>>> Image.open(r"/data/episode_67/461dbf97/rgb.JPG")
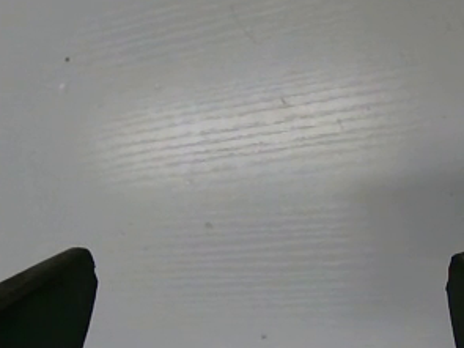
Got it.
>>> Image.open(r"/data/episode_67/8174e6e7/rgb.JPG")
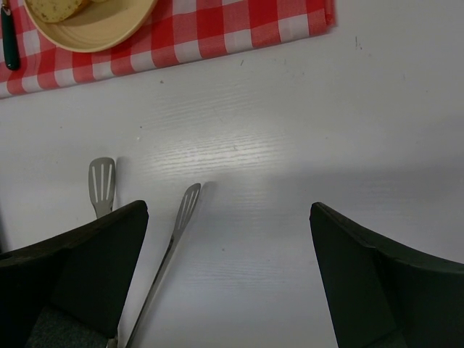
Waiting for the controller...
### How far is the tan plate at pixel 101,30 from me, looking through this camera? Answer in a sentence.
In camera coordinates, the tan plate at pixel 101,30 has a depth of 33.5 cm.

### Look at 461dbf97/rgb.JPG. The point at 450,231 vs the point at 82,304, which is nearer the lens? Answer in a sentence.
For the point at 450,231 versus the point at 82,304, closer to the camera is the point at 82,304.

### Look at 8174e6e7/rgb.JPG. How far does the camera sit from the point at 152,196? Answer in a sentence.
The point at 152,196 has a depth from the camera of 34.6 cm.

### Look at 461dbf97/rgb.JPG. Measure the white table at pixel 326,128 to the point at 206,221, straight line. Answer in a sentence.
The Euclidean distance from the white table at pixel 326,128 to the point at 206,221 measures 7.7 cm.

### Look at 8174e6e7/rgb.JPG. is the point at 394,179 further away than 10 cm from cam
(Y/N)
Y.

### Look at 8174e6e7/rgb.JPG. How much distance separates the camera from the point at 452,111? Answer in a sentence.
The camera sees the point at 452,111 at a depth of 25.6 cm.

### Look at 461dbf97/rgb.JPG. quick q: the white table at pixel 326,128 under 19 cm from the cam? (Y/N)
N.

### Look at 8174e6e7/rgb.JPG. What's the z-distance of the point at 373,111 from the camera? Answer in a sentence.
The point at 373,111 is at a depth of 27.3 cm.

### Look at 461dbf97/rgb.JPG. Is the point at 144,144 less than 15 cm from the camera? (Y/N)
N.

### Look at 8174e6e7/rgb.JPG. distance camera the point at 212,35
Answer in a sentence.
Relative to the camera, the point at 212,35 sits at a depth of 29.6 cm.

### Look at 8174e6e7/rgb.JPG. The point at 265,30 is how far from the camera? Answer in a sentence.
The camera is separated from the point at 265,30 by 28.2 cm.

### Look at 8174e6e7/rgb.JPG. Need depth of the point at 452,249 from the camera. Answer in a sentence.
The point at 452,249 appears at a camera distance of 26.5 cm.

